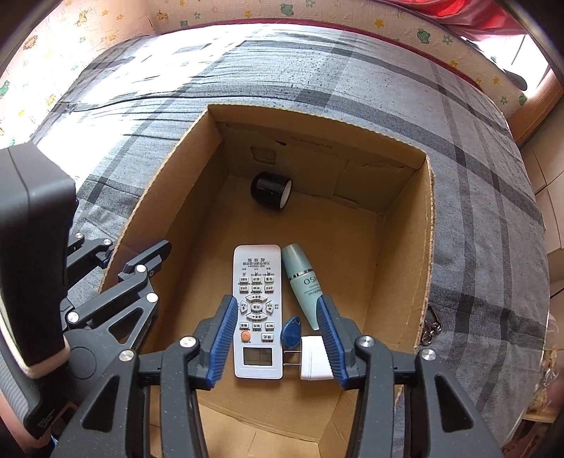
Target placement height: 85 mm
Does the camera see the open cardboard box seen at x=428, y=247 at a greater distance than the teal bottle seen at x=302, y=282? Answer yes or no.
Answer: no
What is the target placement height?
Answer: The target placement height is 85 mm.
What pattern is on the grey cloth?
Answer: Plaid, with dark crossing stripes
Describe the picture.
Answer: A black gripper is held over an open cardboard box containing a white remote, a teal tube-shaped bottle, a black cylinder and a few other small items, on a grey plaid cloth.
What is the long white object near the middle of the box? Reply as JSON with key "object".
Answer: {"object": "remote control"}
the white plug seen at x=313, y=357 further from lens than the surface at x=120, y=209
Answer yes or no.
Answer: no
